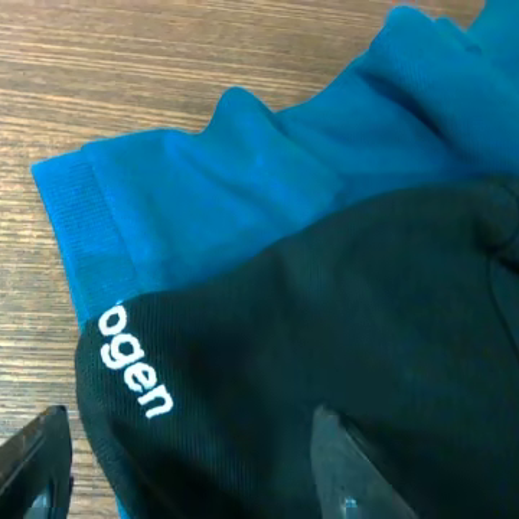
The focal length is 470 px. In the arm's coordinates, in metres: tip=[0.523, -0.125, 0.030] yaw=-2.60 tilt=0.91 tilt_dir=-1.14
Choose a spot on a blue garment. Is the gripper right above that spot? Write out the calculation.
Blue garment: pixel (459, 105)
Where the gripper would land: (194, 436)
Offset right in the picture: about 0.087 m
Offset up in the picture: about 0.105 m
Picture right, in the arm's axes = (cos(yaw), sin(yaw)) = (cos(-2.60), sin(-2.60)) = (-0.857, -0.516)
Picture up, in the arm's axes = (-sin(yaw), cos(yaw)) = (0.516, -0.857)
Move = offset right * picture right + offset up * picture up = 0.087 * (-0.857, -0.516) + 0.105 * (0.516, -0.857) = (-0.020, -0.135) m
New position = tip + move = (0.523, -0.125) + (-0.020, -0.135) = (0.503, -0.260) m
Length of the move = sqrt((-0.020)^2 + (-0.135)^2) = 0.136 m
Lined up (within 0.02 m)? 0.136 >= 0.02, so no
